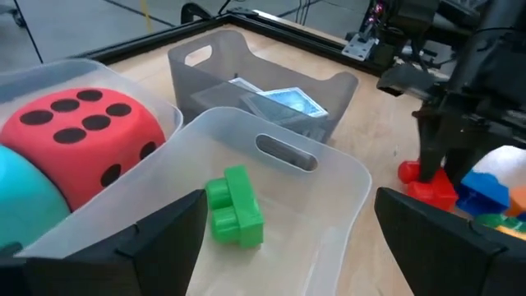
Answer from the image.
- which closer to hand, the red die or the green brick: The green brick
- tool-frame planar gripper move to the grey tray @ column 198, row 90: Left by 0.08 meters; up by 0.02 meters
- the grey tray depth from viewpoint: 0.28 meters
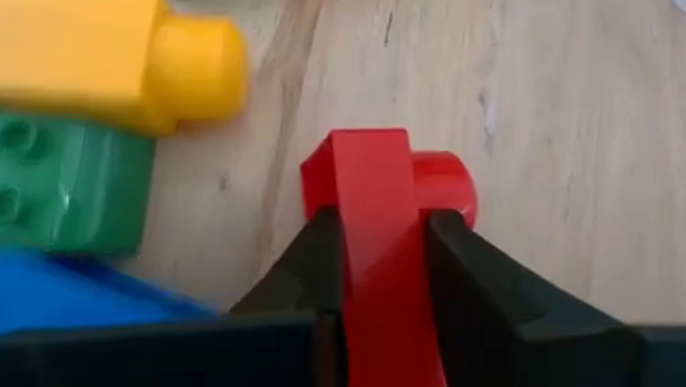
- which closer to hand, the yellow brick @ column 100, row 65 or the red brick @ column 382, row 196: The red brick
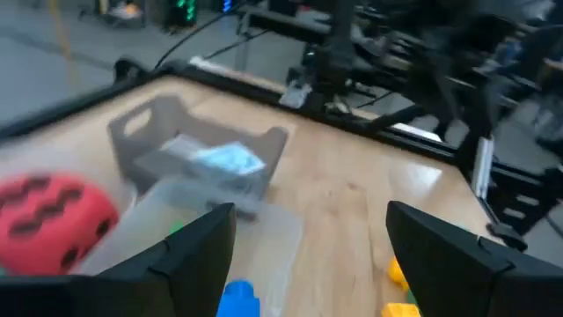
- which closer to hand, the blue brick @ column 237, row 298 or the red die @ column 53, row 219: The blue brick
